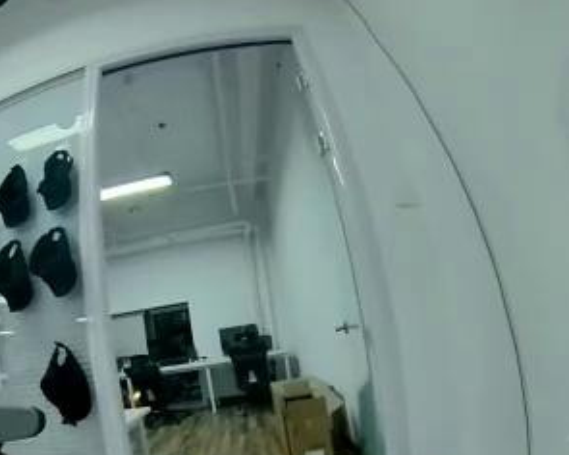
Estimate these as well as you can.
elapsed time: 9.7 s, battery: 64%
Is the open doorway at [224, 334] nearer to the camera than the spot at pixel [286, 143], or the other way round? Going with the spot at pixel [286, 143].
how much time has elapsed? 9.7 s
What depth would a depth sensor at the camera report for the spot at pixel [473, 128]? Close to 79cm.
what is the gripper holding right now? it doesn't seem to be holding anything that's visible in the photo.
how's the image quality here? it's a bit soft and grainy, with a dull greenish tint.
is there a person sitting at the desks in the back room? no, nobody's there
